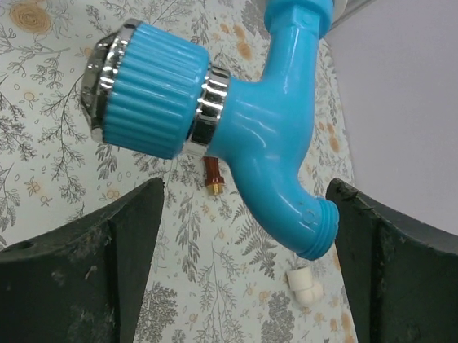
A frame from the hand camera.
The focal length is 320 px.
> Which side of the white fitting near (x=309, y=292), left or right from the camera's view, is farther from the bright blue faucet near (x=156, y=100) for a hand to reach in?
right
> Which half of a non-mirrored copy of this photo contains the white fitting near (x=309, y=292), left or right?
right
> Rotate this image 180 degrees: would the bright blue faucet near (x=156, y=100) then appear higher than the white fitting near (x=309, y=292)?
no
